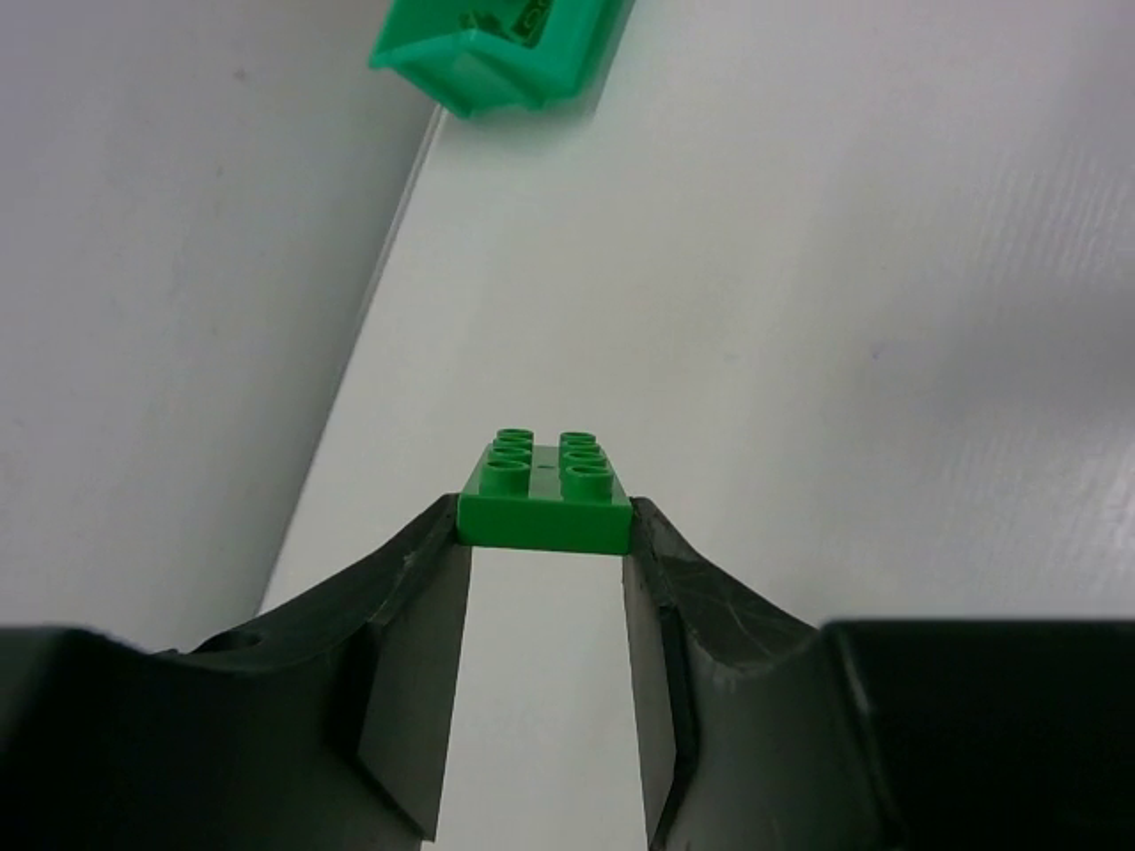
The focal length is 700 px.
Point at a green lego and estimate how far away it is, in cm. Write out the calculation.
Position in the image: (529, 497)
Opposite edges: (466, 485), (625, 496)
Span in the image = sqrt((625 - 466)**2 + (496 - 485)**2) = 159 px
Actual span ~ 3.1 cm
Depth = focal length * actual span / span in the image = 700 * 3.1 / 159 = 13.6 cm
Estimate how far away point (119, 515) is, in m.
0.57
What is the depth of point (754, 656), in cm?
6.5
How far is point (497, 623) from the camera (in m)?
0.39
